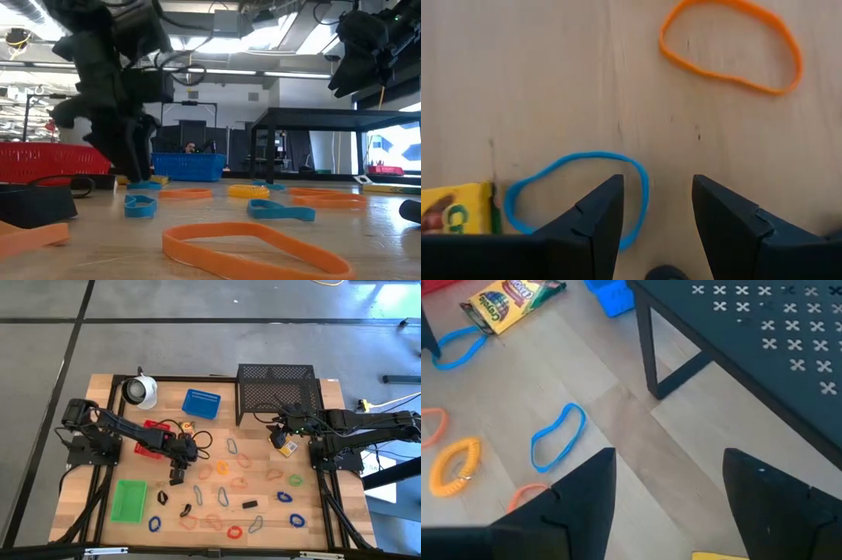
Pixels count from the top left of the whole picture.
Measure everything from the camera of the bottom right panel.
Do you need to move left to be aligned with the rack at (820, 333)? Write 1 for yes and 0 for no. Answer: 0
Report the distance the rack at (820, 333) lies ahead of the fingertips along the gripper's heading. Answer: 0.052 m or so.
